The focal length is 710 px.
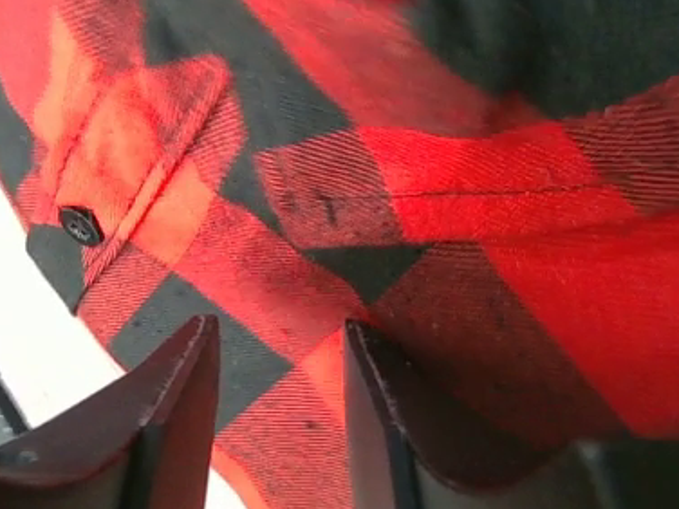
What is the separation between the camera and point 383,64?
0.113 meters

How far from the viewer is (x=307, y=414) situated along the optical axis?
0.168 m

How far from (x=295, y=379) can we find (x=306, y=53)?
0.252 ft

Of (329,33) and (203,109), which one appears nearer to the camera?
(329,33)

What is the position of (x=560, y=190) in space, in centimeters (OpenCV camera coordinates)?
(3.4, -1.0, 11.0)

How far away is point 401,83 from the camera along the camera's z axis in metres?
0.113

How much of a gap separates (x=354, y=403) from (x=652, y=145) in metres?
0.062

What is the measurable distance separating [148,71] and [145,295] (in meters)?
0.059

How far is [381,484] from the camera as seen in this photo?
0.283ft

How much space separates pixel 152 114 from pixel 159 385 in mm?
67

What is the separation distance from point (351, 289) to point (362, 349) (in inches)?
0.88

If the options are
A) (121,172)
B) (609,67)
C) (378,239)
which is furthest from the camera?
(121,172)

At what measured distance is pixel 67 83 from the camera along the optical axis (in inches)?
6.12

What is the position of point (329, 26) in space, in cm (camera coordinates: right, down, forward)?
(-0.2, -3.8, 11.6)

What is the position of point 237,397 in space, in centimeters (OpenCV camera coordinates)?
(-2.6, 3.6, 17.7)

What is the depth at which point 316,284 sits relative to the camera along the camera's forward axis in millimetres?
147

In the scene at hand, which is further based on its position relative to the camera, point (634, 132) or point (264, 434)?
point (264, 434)

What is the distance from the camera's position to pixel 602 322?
0.394 ft

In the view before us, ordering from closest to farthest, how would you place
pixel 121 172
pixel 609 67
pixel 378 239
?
pixel 609 67 → pixel 378 239 → pixel 121 172

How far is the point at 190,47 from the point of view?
0.135m

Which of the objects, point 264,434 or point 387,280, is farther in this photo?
point 264,434

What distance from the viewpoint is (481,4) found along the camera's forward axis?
104mm

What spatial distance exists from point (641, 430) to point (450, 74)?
6.9 cm
